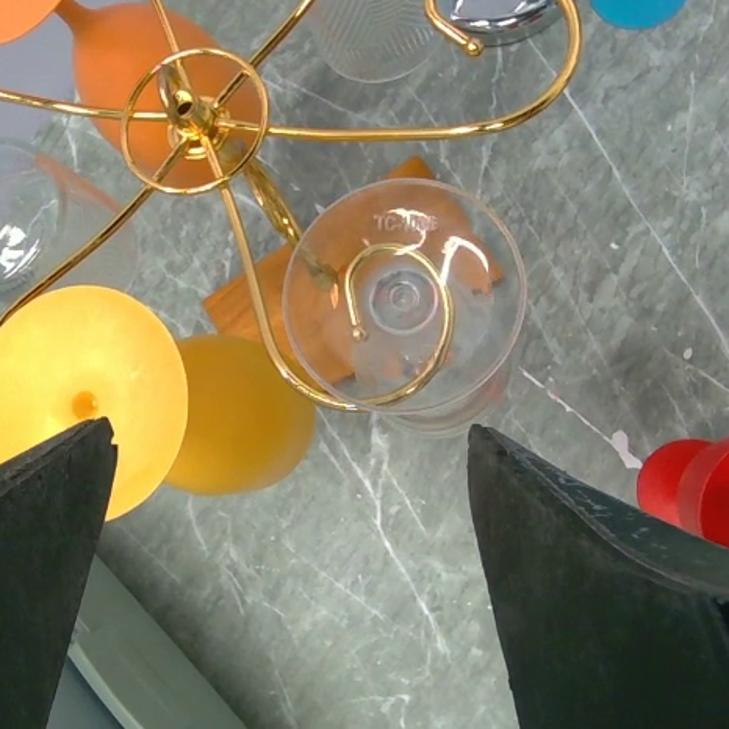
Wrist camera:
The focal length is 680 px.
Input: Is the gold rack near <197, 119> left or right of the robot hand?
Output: left
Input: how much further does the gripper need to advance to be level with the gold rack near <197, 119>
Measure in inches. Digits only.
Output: 5.3
